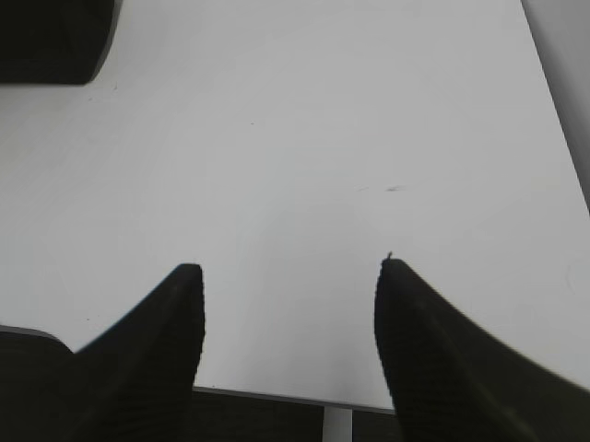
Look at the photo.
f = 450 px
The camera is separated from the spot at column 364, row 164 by 404 mm.
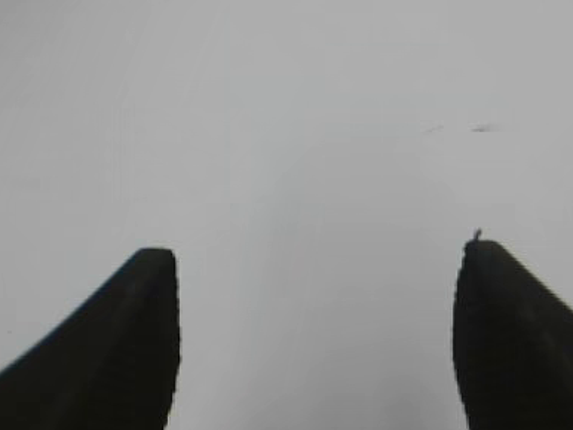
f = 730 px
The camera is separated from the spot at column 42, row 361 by 86 mm.
